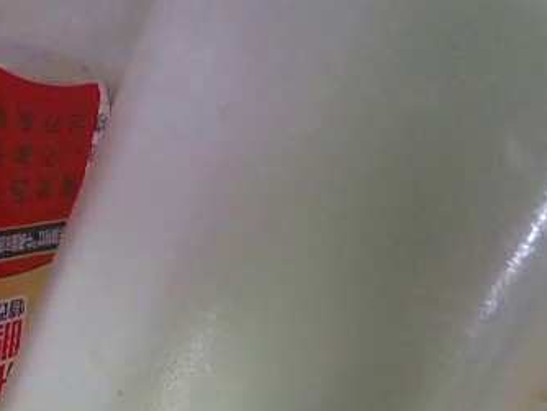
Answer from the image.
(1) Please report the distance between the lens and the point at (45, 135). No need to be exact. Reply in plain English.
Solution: Seen from the camera, the point at (45, 135) lies at a depth of 10 centimeters.
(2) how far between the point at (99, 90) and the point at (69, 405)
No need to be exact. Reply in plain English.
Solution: The distance of the point at (99, 90) from the point at (69, 405) is about 6 centimeters.
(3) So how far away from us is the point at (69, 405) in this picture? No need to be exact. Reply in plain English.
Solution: Measured from the camera, the point at (69, 405) is 7 centimeters away.
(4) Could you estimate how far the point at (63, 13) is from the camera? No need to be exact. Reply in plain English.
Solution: By my estimate, the point at (63, 13) is 14 centimeters from the camera.
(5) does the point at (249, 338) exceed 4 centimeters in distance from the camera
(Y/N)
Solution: Y
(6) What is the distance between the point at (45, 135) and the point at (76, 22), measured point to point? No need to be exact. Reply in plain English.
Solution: The vector from the point at (45, 135) to the point at (76, 22) has a length of 4 centimeters.
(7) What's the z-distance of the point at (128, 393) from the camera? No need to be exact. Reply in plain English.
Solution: Relative to the camera, the point at (128, 393) sits at a depth of 7 centimeters.
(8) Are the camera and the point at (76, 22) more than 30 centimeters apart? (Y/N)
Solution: N
